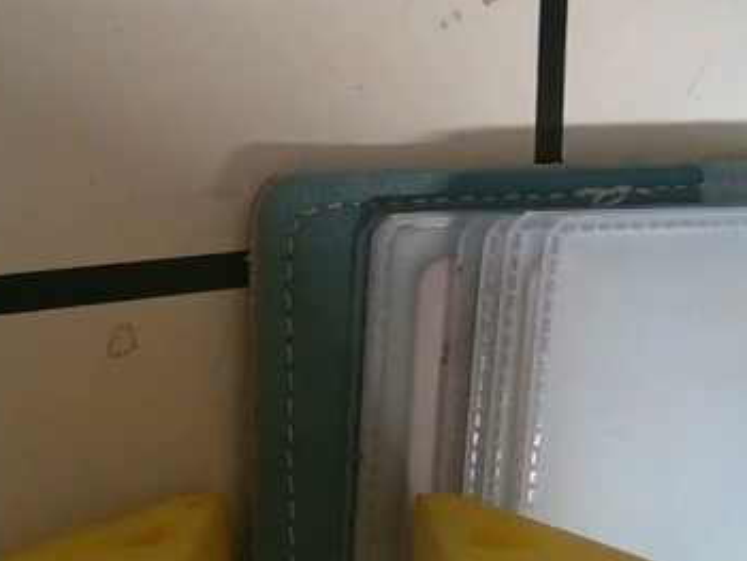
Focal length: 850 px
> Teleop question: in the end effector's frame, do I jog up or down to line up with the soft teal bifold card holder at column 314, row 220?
Up.
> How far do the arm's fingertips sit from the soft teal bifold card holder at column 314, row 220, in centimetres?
3.5 centimetres.
